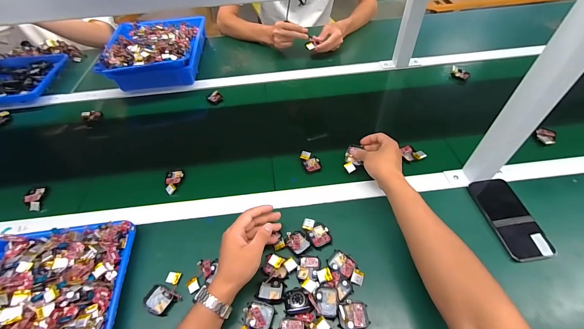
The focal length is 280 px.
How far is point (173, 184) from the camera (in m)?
0.598
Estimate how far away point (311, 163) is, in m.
0.610
